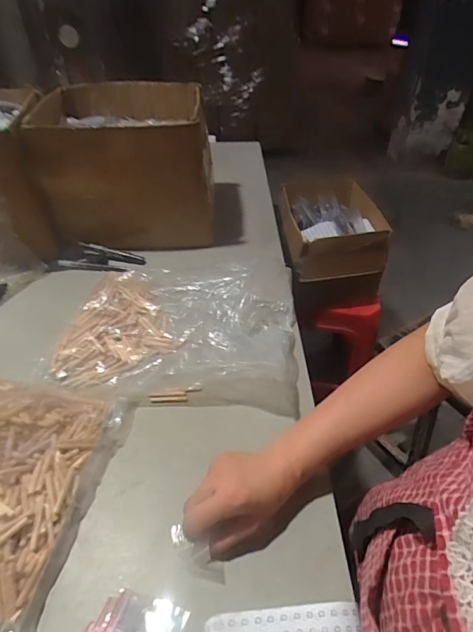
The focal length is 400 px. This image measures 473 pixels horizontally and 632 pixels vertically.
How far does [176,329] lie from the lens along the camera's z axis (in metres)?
0.618

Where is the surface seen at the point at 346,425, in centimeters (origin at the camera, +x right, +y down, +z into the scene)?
(12.1, 12.0, 43.9)

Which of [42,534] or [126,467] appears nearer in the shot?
[42,534]

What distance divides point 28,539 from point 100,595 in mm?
90

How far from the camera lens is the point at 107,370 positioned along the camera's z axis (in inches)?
22.67

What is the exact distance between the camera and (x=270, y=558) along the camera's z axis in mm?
412

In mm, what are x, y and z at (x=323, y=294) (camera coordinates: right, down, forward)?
(247, -60, 1137)

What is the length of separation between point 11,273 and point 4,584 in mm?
566

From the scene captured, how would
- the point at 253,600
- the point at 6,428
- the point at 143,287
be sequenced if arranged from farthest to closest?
the point at 143,287 > the point at 6,428 > the point at 253,600

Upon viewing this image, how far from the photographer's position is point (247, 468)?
416 millimetres

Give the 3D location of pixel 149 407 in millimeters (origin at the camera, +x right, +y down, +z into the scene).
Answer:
(-119, 125, 546)

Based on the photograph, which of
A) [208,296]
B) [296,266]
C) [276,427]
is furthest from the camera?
[296,266]

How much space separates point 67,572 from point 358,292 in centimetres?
96.1

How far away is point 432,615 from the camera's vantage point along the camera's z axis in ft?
0.915

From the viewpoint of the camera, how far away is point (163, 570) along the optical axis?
39.8 centimetres

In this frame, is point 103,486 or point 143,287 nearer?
point 103,486

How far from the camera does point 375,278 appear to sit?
1115 millimetres

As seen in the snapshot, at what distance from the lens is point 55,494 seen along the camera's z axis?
0.430 m

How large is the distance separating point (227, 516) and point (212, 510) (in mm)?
16

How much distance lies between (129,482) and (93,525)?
0.186ft

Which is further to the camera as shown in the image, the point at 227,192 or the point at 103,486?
the point at 227,192

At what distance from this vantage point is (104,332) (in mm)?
623

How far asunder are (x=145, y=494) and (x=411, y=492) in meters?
0.284
